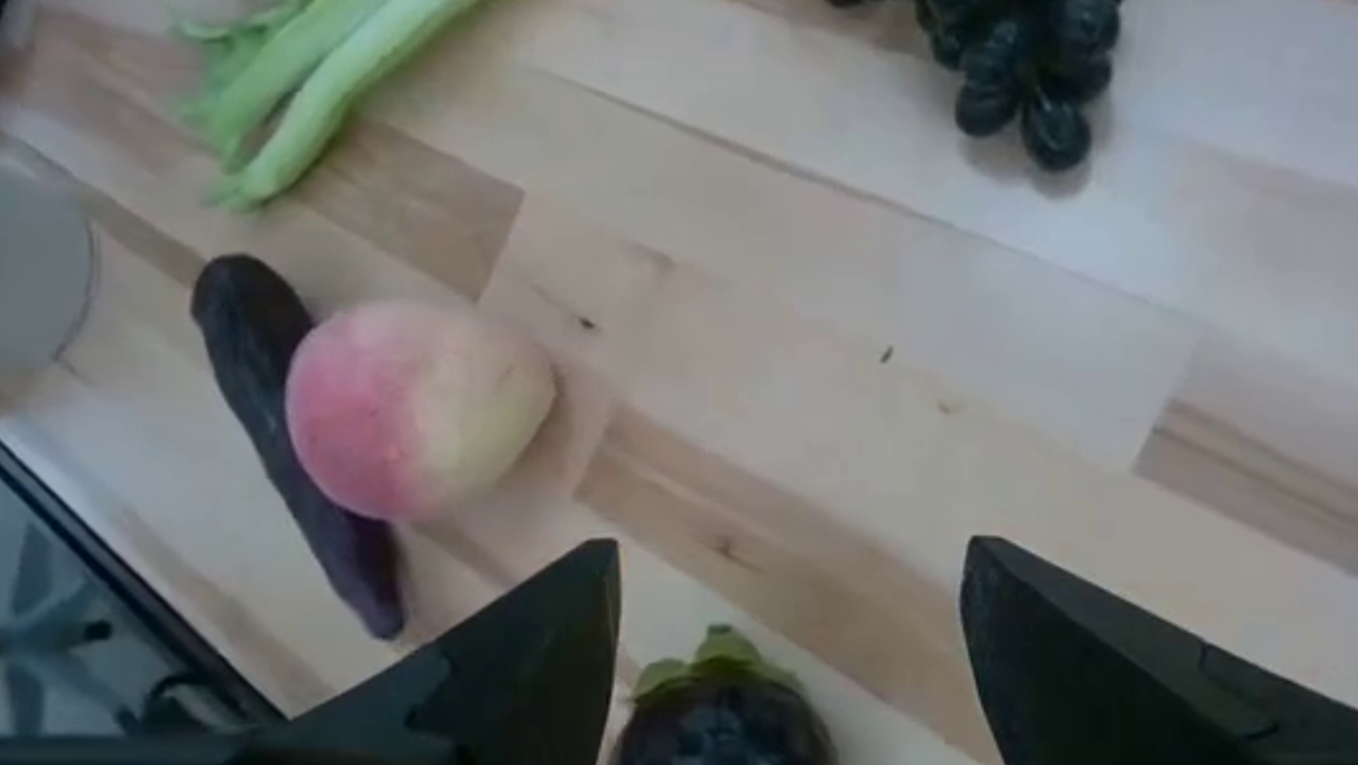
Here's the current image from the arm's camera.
**Question:** Which side of the image should the aubergine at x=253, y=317 move toward to become horizontally centred?
**Answer:** right

**Question:** How must the dark round fruit at x=1056, y=133 translate in the camera frame (left/right, up/down, forward/back) to arrive where the aubergine at x=253, y=317 is? (in meters)
**Answer:** left by 0.270; down by 0.036; forward by 0.095

**Question:** Based on the image, is the dark round fruit at x=1056, y=133 more than 0.007 m across?
**Answer:** yes

